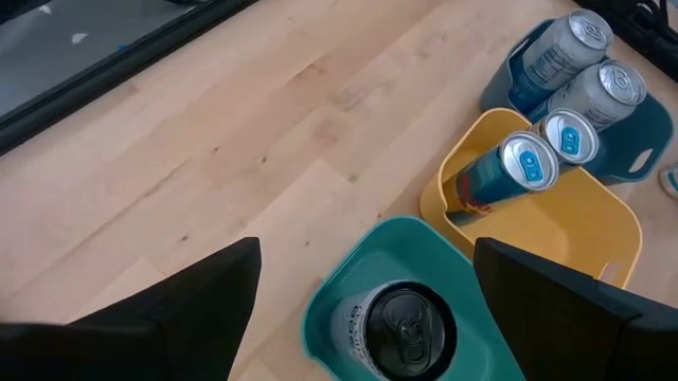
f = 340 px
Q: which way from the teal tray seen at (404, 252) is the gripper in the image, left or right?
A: left
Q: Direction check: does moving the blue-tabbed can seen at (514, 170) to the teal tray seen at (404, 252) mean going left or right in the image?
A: left
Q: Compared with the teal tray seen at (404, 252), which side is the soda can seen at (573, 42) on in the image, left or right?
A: right
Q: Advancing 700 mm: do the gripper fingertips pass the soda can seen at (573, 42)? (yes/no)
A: yes
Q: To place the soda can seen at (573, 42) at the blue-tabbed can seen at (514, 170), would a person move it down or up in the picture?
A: down
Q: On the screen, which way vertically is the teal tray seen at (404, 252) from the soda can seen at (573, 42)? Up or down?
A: down
